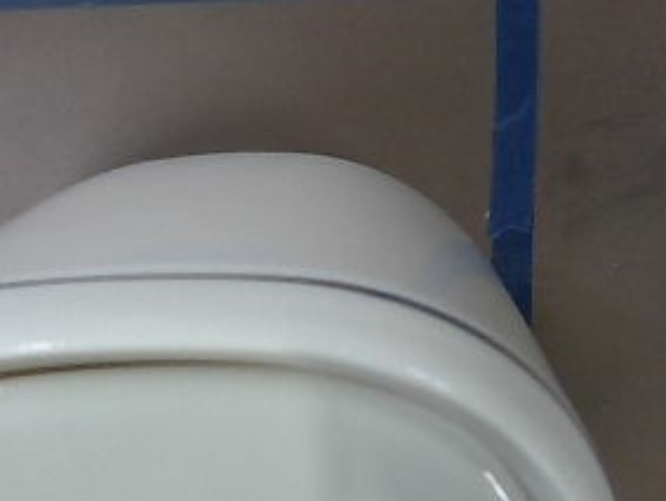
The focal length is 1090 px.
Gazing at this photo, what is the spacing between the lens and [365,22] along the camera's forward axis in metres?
0.249

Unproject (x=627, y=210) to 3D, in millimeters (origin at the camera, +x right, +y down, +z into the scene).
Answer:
(70, -10, 259)

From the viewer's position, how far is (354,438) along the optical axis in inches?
5.37

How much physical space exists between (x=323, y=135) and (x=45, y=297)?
130mm

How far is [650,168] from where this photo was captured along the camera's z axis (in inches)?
10.06

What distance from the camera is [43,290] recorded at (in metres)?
0.136

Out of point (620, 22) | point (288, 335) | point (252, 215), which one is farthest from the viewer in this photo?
point (620, 22)

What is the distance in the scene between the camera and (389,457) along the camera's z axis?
0.137m

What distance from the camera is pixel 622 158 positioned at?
0.255m

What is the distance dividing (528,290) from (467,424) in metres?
0.133

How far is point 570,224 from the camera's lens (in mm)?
260

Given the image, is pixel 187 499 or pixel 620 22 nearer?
pixel 187 499

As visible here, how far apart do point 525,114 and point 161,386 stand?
0.471 ft

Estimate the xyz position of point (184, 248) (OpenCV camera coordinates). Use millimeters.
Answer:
(-23, 0, 169)

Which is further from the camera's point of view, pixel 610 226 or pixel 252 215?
pixel 610 226

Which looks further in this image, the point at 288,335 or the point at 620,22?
the point at 620,22

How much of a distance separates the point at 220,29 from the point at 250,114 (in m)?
0.020

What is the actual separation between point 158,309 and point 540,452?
0.169 ft

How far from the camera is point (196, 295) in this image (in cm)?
13.6

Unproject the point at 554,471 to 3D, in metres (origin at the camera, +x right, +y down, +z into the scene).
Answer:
(0.029, 0.029, 0.138)

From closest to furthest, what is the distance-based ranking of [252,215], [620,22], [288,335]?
[288,335] → [252,215] → [620,22]

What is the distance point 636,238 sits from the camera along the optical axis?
0.260m
